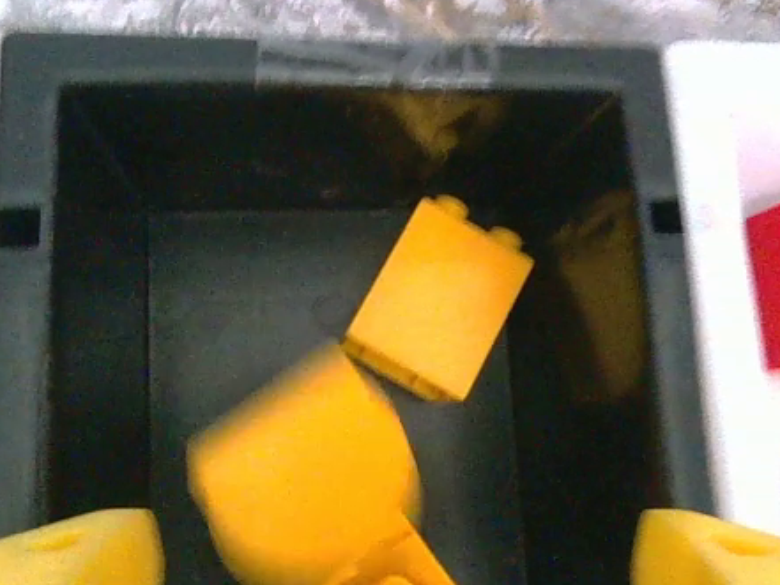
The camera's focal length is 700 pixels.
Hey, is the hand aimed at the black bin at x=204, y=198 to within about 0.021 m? Nope
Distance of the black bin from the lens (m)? 0.178 m
